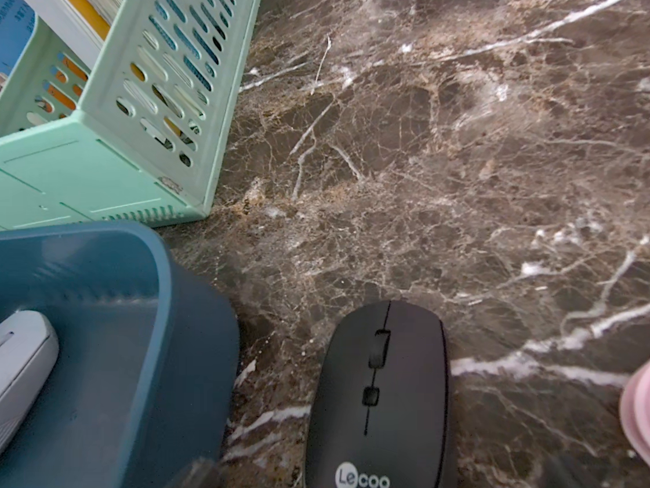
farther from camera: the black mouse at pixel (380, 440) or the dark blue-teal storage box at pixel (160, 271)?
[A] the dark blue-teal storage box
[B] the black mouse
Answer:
A
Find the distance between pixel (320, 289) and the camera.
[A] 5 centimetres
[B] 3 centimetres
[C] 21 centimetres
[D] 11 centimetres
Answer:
C
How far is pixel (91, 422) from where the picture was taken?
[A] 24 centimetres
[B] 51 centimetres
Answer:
A
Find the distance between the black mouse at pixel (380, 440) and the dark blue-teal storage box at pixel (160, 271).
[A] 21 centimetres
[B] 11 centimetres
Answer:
B
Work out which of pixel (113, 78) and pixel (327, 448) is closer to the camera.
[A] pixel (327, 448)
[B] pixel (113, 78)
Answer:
A
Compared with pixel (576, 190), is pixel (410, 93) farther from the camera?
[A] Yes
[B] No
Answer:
A
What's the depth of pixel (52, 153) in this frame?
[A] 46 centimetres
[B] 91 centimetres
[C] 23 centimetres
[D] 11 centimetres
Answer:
C
